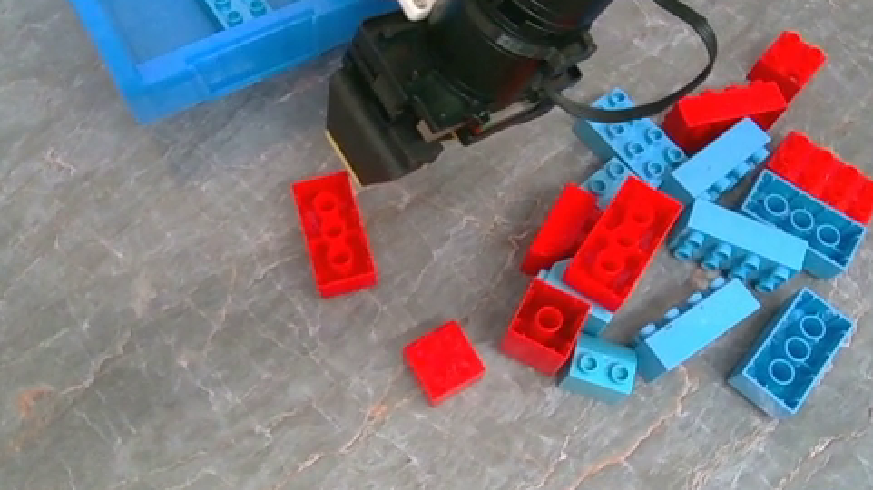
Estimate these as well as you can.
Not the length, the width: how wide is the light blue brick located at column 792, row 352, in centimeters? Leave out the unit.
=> 3.6
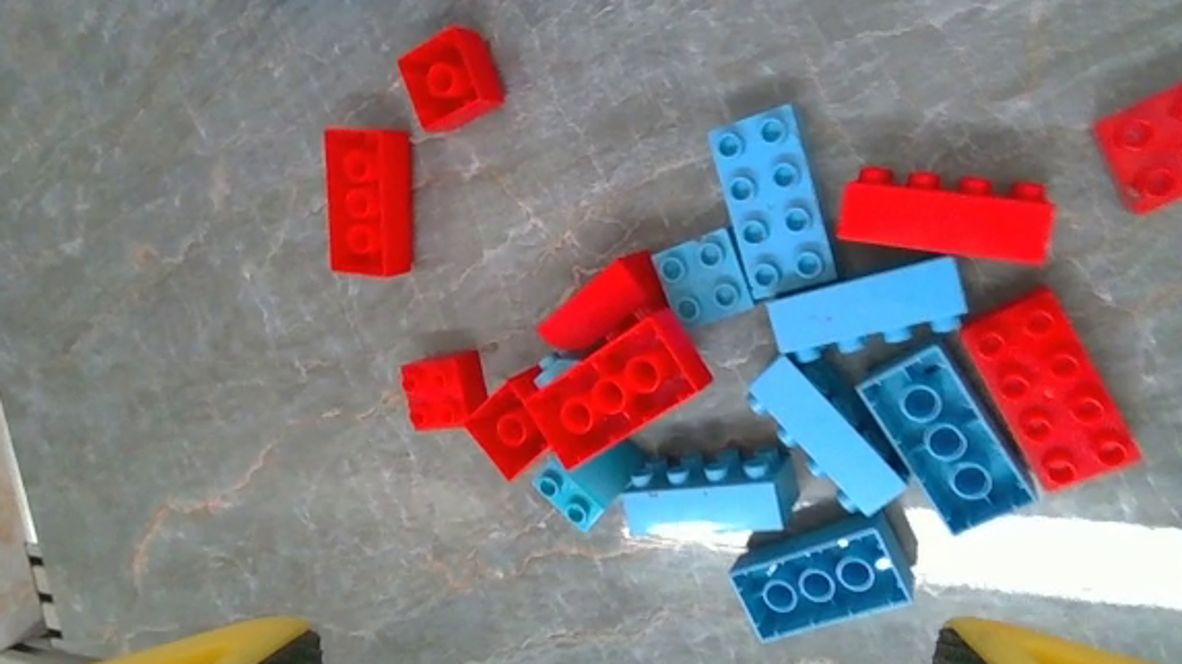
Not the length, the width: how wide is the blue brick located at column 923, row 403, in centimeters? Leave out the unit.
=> 3.1
